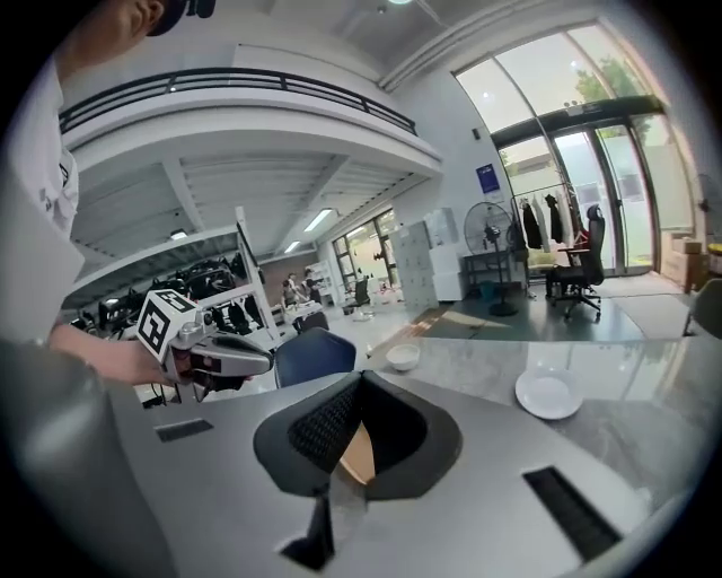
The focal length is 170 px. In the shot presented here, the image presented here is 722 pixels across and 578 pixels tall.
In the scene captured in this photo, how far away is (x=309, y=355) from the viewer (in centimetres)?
80.5

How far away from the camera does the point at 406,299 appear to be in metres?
3.731

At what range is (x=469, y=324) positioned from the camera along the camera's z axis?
1.982m

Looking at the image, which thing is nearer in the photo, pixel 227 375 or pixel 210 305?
pixel 227 375

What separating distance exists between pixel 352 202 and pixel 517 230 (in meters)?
3.474

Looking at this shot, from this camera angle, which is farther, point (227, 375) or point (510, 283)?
point (510, 283)

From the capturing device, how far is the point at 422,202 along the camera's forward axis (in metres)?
3.213

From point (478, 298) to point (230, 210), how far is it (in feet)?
14.692

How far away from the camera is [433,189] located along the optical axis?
2946 mm

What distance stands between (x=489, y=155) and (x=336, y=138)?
2.561 meters

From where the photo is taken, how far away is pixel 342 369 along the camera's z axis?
33.31 inches

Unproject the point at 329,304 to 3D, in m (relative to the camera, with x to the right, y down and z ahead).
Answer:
(-1.007, 0.503, 5.223)

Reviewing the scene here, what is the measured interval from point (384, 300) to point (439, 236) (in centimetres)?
213.7

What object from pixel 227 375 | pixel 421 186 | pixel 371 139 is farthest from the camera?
pixel 421 186

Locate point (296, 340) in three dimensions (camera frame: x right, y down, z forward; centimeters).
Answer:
(-33.8, 26.7, 82.0)

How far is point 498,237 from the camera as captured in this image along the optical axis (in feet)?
5.764

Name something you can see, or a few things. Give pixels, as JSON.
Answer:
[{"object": "container", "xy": [358, 455]}]

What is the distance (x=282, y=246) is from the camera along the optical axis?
14.801 feet
